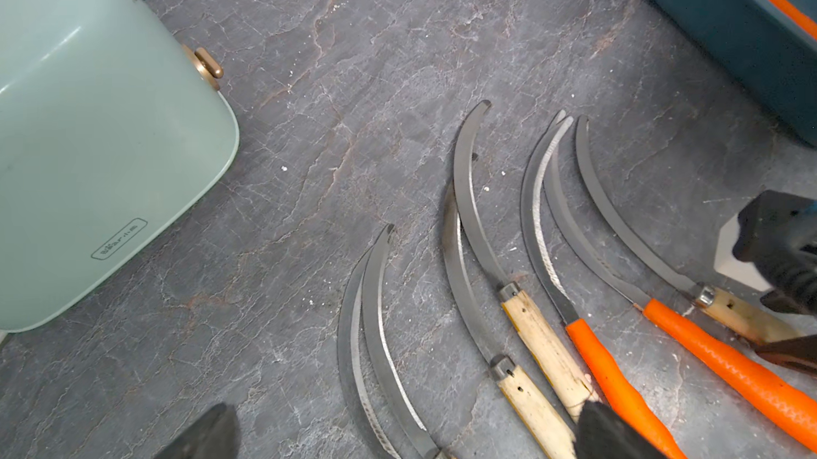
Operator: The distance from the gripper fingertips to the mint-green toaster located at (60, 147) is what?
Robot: approx 22.1 cm
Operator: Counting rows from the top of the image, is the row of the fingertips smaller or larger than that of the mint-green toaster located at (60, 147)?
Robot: larger
